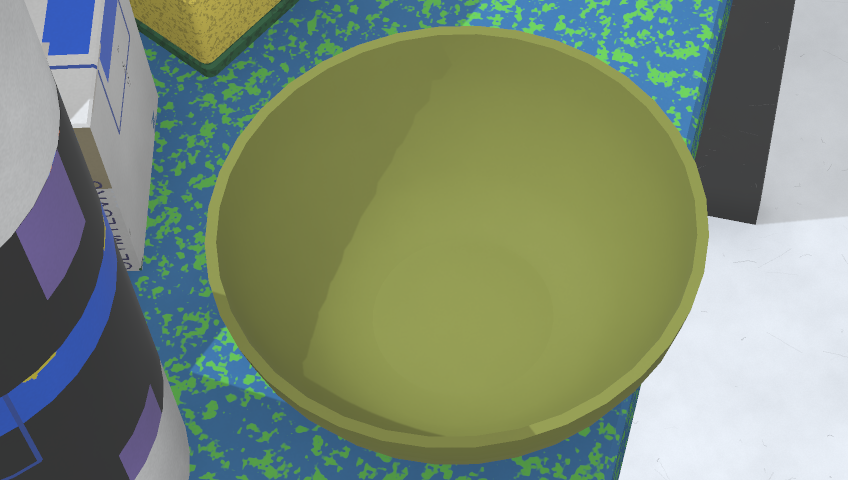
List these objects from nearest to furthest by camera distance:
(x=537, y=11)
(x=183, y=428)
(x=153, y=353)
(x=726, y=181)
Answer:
(x=153, y=353) → (x=183, y=428) → (x=537, y=11) → (x=726, y=181)

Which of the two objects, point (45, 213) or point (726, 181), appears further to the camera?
point (726, 181)

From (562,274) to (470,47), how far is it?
0.070 metres

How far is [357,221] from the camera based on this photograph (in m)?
0.520

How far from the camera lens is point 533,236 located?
0.520 metres

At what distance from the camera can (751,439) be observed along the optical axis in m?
1.186

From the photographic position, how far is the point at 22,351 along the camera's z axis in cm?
37.4

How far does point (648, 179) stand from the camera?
1.619 feet

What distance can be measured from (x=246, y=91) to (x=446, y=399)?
0.129m

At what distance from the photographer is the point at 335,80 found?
1.646 feet

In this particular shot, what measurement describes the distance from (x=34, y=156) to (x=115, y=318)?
70 millimetres

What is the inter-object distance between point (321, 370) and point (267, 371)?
0.149 ft

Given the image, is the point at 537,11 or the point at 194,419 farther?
the point at 537,11

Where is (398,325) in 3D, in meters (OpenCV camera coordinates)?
(-0.007, 0.024, 0.508)

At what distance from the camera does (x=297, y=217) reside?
1.667 ft

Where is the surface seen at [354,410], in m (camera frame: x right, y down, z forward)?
(-0.019, 0.046, 0.482)

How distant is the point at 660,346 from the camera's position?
0.444 meters
